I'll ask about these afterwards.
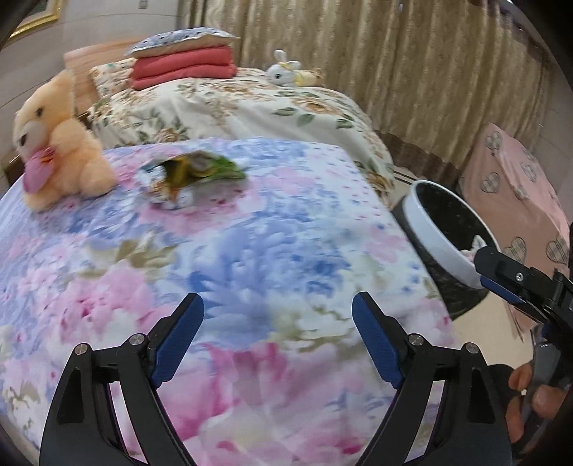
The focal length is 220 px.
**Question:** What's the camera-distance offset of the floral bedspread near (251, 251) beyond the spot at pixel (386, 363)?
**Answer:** roughly 137 mm

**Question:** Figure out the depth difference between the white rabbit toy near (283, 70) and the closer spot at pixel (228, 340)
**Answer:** roughly 701 mm

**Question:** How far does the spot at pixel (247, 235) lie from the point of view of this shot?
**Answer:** roughly 219 mm

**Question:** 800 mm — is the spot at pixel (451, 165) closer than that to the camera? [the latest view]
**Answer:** no

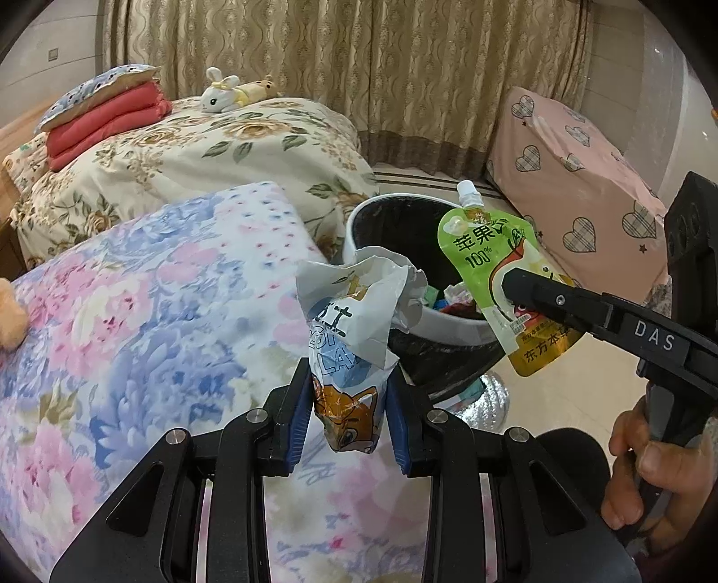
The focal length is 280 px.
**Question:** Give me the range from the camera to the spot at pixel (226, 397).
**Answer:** roughly 171 mm

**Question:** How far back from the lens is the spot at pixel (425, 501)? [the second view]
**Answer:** roughly 131 mm

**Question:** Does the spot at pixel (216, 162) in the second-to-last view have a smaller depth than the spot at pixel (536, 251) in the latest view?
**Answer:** no

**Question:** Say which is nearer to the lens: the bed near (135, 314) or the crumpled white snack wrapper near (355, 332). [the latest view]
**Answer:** the crumpled white snack wrapper

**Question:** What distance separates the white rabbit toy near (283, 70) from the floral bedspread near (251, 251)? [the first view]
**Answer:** roughly 1028 mm

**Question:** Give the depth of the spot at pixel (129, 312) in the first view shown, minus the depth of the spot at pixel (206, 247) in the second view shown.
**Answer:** -139 mm

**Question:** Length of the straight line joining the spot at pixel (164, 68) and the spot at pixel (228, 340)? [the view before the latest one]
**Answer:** roughly 1241 mm

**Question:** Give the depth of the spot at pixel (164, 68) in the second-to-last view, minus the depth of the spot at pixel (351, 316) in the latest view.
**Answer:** 690 mm

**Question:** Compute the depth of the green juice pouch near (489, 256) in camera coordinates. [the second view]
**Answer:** roughly 157 mm

